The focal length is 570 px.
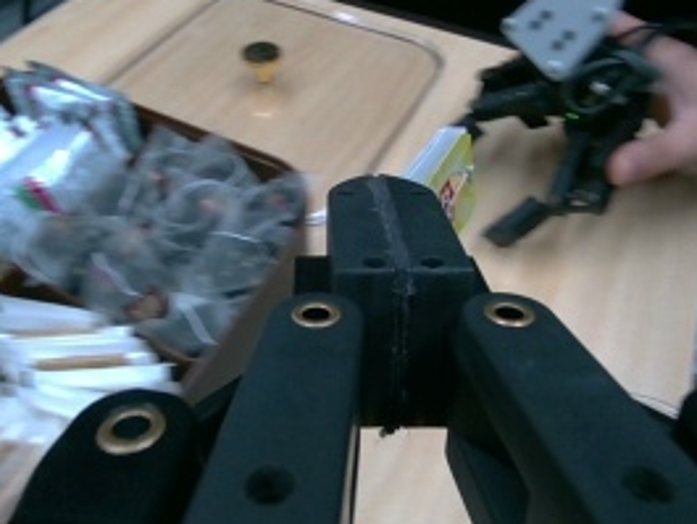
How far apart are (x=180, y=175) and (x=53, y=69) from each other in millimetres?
126

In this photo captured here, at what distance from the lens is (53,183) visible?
12.39 inches

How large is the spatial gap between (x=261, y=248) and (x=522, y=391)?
240mm

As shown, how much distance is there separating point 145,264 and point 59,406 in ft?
0.24

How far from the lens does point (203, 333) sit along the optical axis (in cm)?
27.0

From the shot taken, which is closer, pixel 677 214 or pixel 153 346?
pixel 153 346

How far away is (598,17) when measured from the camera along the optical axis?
0.947 ft

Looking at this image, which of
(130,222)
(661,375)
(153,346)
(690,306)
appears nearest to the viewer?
(153,346)

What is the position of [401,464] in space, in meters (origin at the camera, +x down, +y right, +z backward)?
(0.102, 0.026, -0.292)

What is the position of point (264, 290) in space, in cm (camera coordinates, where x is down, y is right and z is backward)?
(1.4, -4.2, -28.1)

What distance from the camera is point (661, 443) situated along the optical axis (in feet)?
0.18

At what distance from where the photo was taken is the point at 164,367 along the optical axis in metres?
0.26

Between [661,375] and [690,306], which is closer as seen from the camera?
[661,375]

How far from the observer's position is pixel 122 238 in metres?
0.29

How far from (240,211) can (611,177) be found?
0.21 m

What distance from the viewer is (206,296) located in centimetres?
28.2

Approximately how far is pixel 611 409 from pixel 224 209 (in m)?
0.27

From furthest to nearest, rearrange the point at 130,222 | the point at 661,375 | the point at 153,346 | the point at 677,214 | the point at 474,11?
the point at 474,11
the point at 677,214
the point at 661,375
the point at 130,222
the point at 153,346

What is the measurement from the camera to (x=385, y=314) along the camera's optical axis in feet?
0.29

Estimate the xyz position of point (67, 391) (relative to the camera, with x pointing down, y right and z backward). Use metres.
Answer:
(0.058, -0.127, -0.255)

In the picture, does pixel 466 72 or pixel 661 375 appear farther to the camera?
pixel 466 72

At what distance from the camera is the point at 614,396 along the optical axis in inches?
2.48

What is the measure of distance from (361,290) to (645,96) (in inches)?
11.88
